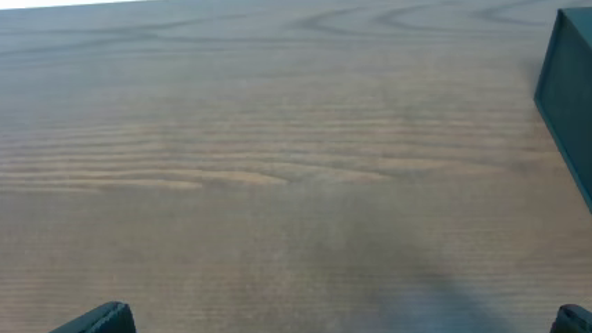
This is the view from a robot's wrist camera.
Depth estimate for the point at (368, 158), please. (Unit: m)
about 0.336m

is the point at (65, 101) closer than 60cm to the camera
yes

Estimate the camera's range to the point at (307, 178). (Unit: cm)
about 32.7cm

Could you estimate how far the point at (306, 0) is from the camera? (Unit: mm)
about 554mm

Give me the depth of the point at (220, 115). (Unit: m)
about 0.398m

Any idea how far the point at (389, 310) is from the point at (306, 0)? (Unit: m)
about 0.421m

